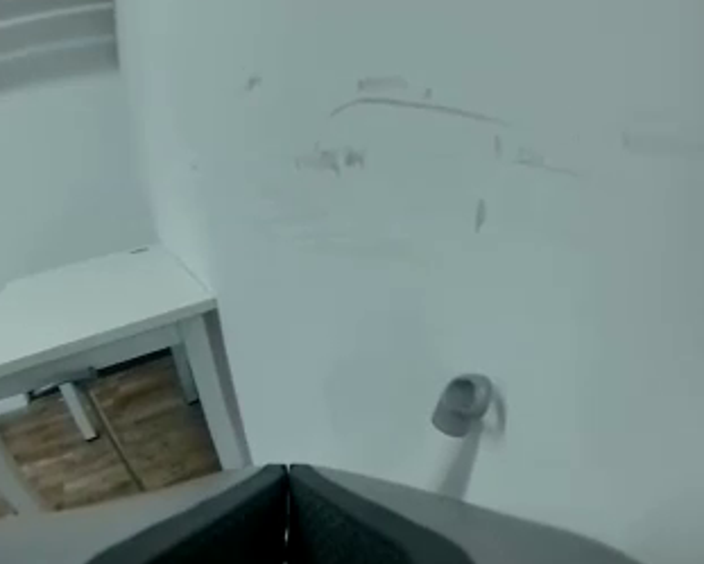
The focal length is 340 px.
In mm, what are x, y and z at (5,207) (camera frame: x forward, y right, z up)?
(1112, -1616, 386)

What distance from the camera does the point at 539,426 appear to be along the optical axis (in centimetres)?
15.6

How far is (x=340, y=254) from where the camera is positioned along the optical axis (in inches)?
10.09

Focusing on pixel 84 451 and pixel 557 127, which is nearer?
pixel 557 127

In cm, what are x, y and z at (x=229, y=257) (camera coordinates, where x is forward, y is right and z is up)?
(48.5, -18.0, 3.8)

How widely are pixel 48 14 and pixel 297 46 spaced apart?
192.8 cm

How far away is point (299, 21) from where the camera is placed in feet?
0.699

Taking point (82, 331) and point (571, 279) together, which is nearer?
point (571, 279)

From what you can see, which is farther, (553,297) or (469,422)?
(469,422)

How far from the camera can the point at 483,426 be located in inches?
7.32

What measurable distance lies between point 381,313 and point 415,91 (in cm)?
13.8

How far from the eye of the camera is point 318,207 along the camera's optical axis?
0.264 meters

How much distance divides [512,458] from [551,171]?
0.146m

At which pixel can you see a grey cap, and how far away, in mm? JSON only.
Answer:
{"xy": [467, 406], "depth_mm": 180}

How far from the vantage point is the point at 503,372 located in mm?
169

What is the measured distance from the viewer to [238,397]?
0.713m

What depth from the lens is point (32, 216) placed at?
1207mm

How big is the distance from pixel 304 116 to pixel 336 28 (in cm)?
7.0
